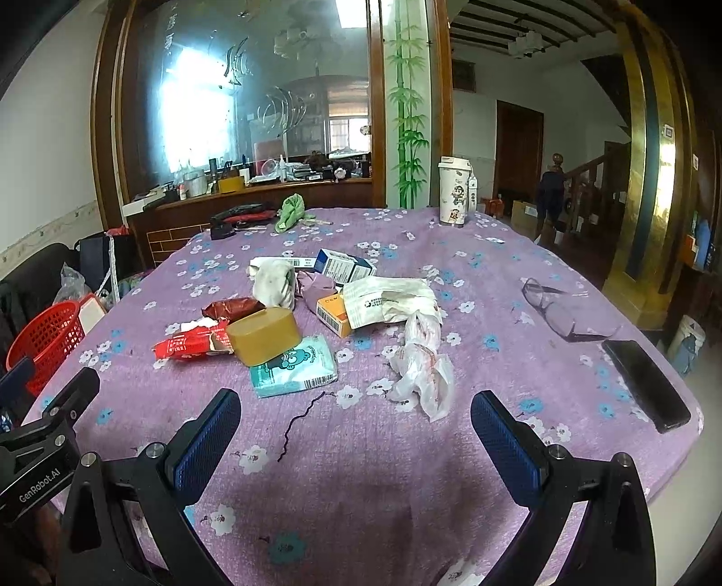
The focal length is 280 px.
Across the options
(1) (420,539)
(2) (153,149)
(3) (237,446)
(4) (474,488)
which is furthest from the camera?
(2) (153,149)

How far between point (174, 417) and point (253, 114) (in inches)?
47.00

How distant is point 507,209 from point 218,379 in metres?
4.734

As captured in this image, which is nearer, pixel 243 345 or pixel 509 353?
pixel 243 345

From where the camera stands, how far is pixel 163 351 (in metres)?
0.218

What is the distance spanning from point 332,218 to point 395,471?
68.7 cm

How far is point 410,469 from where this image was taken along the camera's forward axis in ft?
0.532

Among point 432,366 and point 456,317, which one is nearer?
point 432,366

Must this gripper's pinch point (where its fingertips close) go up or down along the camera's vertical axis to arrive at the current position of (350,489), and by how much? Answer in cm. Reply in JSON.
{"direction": "down", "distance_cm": 7.8}

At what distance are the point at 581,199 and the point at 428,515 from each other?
3.592 m

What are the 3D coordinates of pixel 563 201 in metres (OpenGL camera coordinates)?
(2.258, 1.192, -2.199)

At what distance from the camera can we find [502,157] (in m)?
3.579

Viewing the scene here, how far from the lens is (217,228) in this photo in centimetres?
64.0

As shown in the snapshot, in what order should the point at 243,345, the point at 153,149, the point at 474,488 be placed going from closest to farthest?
the point at 474,488 → the point at 243,345 → the point at 153,149

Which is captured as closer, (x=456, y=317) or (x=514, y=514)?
(x=514, y=514)

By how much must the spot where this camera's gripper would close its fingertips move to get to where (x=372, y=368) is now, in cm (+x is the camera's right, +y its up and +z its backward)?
(1.4, -1.7, -12.4)

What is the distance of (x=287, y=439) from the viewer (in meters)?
0.188

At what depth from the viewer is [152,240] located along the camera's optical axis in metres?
1.038

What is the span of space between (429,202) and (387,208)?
18.6 centimetres

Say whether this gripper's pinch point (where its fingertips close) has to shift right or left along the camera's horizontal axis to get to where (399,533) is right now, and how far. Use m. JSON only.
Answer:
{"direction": "right", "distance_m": 0.024}

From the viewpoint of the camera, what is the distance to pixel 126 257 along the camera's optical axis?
0.984 m

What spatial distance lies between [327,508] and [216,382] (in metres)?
0.160

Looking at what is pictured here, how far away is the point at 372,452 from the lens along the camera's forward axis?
6.98 inches

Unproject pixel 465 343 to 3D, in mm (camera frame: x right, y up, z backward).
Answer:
(116, -35, -277)

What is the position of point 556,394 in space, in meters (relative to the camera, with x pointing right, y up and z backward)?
(0.190, -0.079, -0.202)

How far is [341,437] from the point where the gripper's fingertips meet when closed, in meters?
0.084

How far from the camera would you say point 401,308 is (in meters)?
0.285
